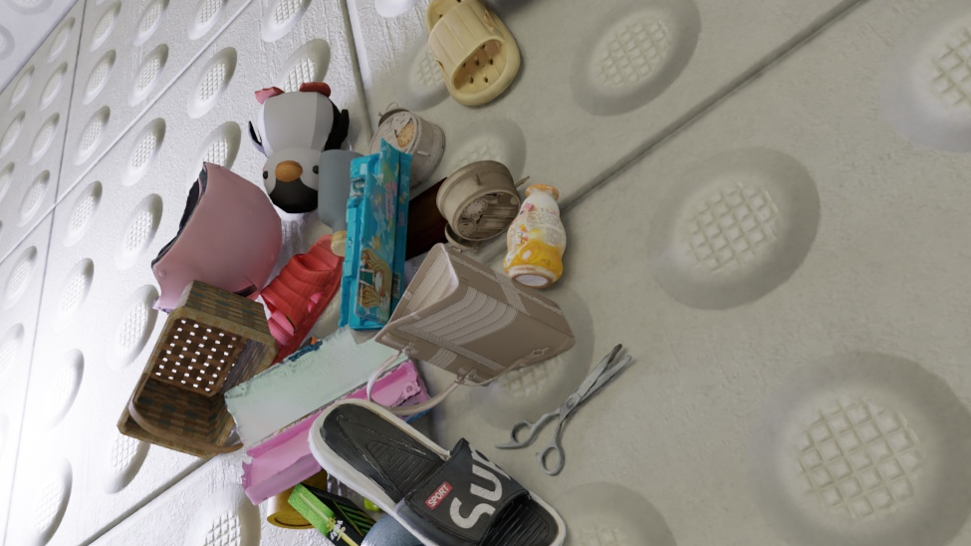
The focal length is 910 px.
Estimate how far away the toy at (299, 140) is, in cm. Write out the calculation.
Edges: (304, 82), (304, 213)
Actual size ≈ 19.9 cm
Size in pixels = 213 − 82 = 131 px
Distance from the camera = focal length × actual size ÷ size in pixels = 910 × 19.9 ÷ 131 = 138.2 cm
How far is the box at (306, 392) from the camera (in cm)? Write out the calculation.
Edges: (241, 479), (420, 374)
Actual size ≈ 24.1 cm
Size in pixels = √((420 − 241)² + (479 − 374)²) = 208 px
Distance from the camera = focal length × actual size ÷ size in pixels = 910 × 24.1 ÷ 208 = 105.4 cm
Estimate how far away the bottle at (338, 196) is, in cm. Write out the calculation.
Edges: (351, 150), (333, 253)
Actual size ≈ 14.5 cm
Size in pixels = √((351 − 333)² + (253 − 150)²) = 105 px
Distance from the camera = focal length × actual size ÷ size in pixels = 910 × 14.5 ÷ 105 = 125.7 cm
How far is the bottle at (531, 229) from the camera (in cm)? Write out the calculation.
Edges: (544, 184), (529, 287)
Actual size ≈ 11.1 cm
Size in pixels = √((544 − 529)² + (287 − 184)²) = 104 px
Distance from the camera = focal length × actual size ÷ size in pixels = 910 × 11.1 ÷ 104 = 97.1 cm
